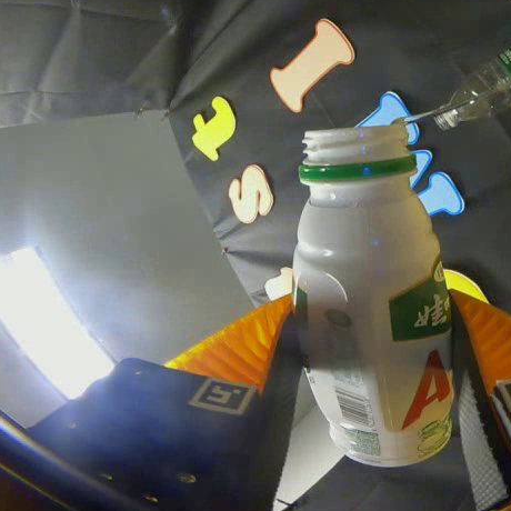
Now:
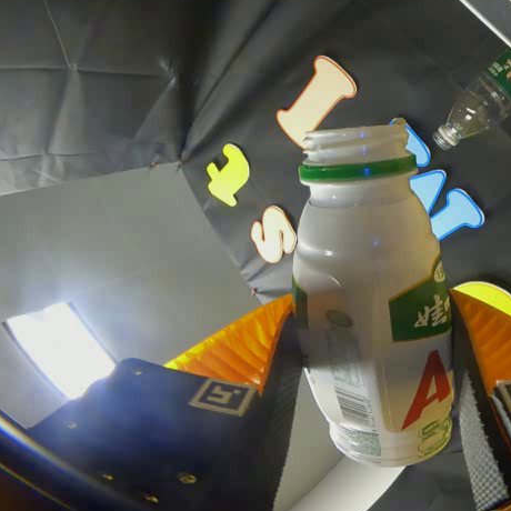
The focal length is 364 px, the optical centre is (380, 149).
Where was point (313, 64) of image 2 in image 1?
[315, 27]
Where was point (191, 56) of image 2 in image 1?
[196, 5]
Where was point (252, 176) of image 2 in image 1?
[237, 131]
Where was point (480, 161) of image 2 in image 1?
[468, 147]
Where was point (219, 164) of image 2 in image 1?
[206, 117]
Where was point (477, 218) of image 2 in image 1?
[456, 205]
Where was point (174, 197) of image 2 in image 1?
[157, 145]
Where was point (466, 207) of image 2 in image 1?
[447, 192]
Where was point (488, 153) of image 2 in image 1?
[477, 140]
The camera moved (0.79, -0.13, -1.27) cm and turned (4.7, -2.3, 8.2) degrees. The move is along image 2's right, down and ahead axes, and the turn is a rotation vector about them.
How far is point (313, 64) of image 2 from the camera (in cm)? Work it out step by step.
Same point in image 1: (315, 27)
Lens distortion: too large to triangulate
Depth by eye: about 98.4 cm
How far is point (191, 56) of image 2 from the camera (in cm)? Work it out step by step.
Same point in image 1: (196, 5)
Lens distortion: too large to triangulate
Depth by eye: about 97.8 cm
